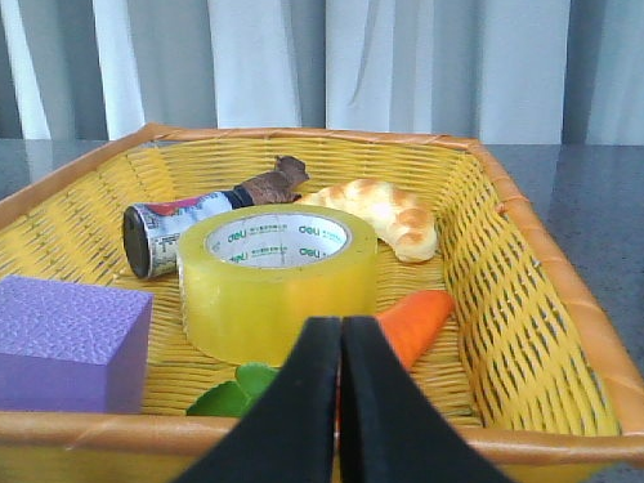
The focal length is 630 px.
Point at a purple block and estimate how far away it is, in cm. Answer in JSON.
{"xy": [56, 345], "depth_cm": 21.9}
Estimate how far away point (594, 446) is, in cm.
16.8
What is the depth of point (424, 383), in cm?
30.8
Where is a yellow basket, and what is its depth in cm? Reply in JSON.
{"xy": [531, 374], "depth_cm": 25.1}
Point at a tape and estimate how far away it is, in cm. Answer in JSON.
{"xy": [238, 249], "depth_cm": 38.4}
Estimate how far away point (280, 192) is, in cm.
49.0
